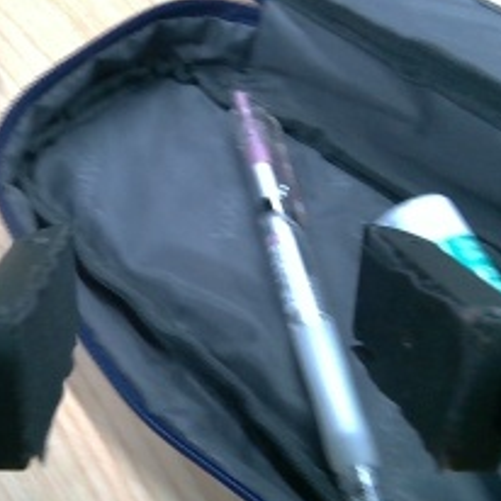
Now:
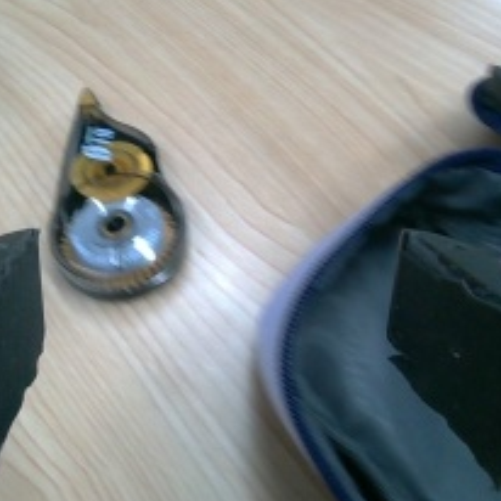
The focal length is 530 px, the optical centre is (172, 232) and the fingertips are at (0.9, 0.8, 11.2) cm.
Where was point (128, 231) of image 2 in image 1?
out of view
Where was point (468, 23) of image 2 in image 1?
out of view
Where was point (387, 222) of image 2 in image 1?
[127, 62]
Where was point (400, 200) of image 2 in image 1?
[135, 42]
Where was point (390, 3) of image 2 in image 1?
out of view
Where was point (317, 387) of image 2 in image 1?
[53, 191]
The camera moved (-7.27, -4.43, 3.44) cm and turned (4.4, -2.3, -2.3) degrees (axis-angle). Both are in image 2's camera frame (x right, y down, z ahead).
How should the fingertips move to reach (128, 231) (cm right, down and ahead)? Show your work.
Same point in image 1: out of view, so can't triangulate
Estimated depth ≈ 18.5 cm
Right of the camera = (x − centre x) × depth ÷ focal length = (128 − 172) × 18.5 ÷ 530 = -1.5 cm
Down from the camera = (y − centre y) × depth ÷ focal length = (231 − 232) × 18.5 ÷ 530 = 0.0 cm
From the fingertips = (right, down, depth) − fingertips = (-1.5, 0.0, 18.5) − (0.9, 0.8, 11.2) = (-2.4, -0.8, 7.3) cm
Would the fingertips close on that exact spot? no
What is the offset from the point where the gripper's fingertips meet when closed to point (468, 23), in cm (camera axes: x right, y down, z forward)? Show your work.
Same point in image 1: out of view, so can't triangulate
Estimated depth ≈ 26.6 cm
Right of the camera ≈ 15.0 cm
Down from the camera ≈ -10.6 cm
From the fingertips = (right, down, depth) − fingertips = (15.0, -10.6, 26.6) − (0.9, 0.8, 11.2) = (14.1, -11.4, 15.4) cm
Would the fingertips close on that exact spot? no
